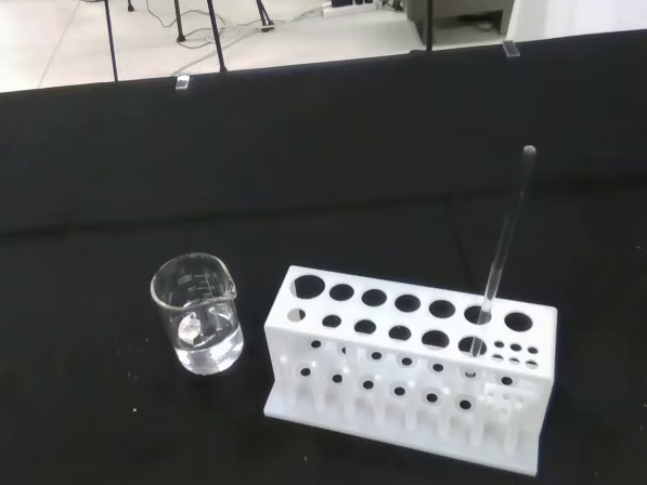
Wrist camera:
How far is the white test tube rack near (410, 365) from me, looking through this camera? A rough figure will do. Reply in plain English. The white test tube rack near (410, 365) is at a depth of 535 mm.
camera to point (189, 376) distance pls
A rough figure will do. Reply in plain English. The picture puts point (189, 376) at a depth of 622 mm.
Measure how far point (46, 477) and point (425, 8) are from each other. A rough figure will do. Reply in plain English. Point (425, 8) lies at a distance from point (46, 477) of about 2299 mm.
what is distance of point (46, 477) to the camera
A rough figure will do. Reply in plain English. Looking through the camera, point (46, 477) is about 559 mm away.
I'd like to know which is nearer the camera: point (425, 8) or point (215, 473). Reply in plain English. Comparing point (425, 8) with point (215, 473), the nearer to the camera is point (215, 473).
From the camera, how far is point (505, 51)? A rough figure will do. Reply in plain English. The camera is separated from point (505, 51) by 1009 mm.
How far apart, point to point, are point (215, 473) and the white test tube rack near (410, 365)? A rough figure will do. Reply in plain English. distance from point (215, 473) to the white test tube rack near (410, 365) is roughly 185 mm
